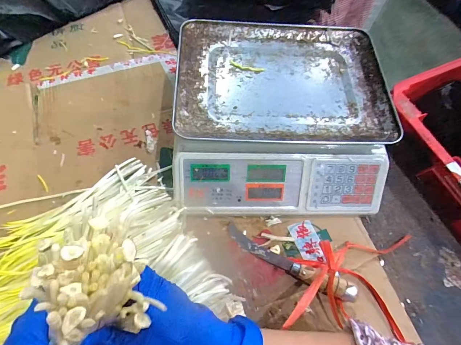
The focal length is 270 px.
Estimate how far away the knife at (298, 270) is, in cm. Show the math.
Edge pixels: (229, 234), (356, 297)
Physical span parallel to the image plane ≈ 21.1 cm
Span in the image = √((356 − 229)² + (297 − 234)²) = 142 px
Distance from the camera = focal length × physical span / span in the image = 270 × 21.1 / 142 = 40.1 cm
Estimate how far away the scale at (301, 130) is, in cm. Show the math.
Edge pixels: (172, 126), (401, 126)
Physical span parallel to the image plane ≈ 38.6 cm
Span in the image = 401 − 172 = 229 px
Distance from the camera = focal length × physical span / span in the image = 270 × 38.6 / 229 = 45.5 cm
